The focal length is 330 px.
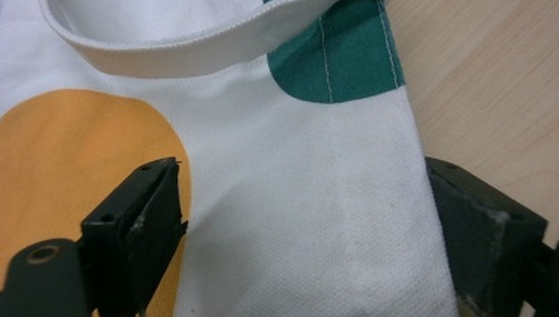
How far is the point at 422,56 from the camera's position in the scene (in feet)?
0.461

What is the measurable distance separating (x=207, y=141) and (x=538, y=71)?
129 millimetres

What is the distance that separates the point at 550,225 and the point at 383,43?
77 millimetres

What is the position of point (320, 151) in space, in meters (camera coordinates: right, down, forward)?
(0.012, -0.002, 0.099)

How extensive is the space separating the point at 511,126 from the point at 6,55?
0.806 feet

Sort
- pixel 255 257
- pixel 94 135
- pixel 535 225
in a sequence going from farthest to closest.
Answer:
pixel 94 135, pixel 255 257, pixel 535 225

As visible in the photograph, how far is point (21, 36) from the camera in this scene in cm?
17.6

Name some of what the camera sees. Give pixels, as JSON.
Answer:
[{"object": "white corner cloth", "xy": [309, 221]}]

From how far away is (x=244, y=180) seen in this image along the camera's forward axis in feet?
0.359

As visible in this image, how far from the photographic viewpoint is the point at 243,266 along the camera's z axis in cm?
9.4

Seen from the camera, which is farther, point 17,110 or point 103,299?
point 17,110

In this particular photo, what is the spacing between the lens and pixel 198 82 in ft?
0.448

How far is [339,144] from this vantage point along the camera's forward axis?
0.320ft

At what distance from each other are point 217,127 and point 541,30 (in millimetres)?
134

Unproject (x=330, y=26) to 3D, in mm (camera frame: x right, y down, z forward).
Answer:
(19, -48, 119)

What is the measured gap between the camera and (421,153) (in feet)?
0.299

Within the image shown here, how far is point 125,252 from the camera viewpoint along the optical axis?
0.068 meters

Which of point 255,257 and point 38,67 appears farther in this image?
point 38,67
